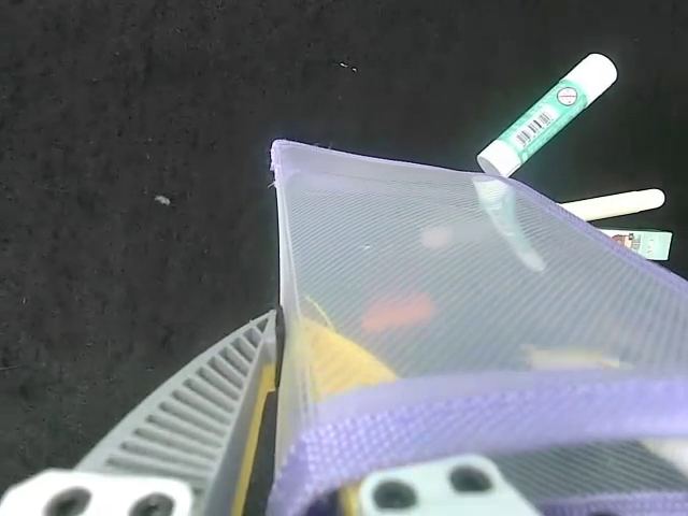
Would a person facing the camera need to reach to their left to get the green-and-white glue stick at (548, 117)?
yes
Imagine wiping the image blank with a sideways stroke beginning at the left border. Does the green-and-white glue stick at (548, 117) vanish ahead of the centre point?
no
